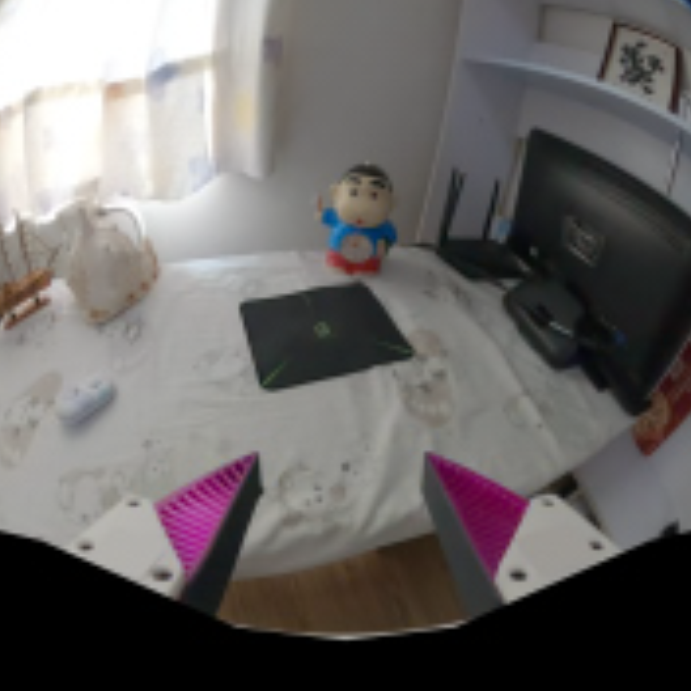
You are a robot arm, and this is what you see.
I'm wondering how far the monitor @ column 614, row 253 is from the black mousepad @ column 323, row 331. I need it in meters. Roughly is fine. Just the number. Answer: 0.53
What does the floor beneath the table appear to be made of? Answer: The floor appears to be made of wood or a wood-like material.
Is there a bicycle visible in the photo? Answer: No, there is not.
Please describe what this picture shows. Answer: The picture shows a gripper in front of a cloth-covered table holding a dark mat, a cartoon boy figure, a monitor, a model ship and other items beside a curtained window.
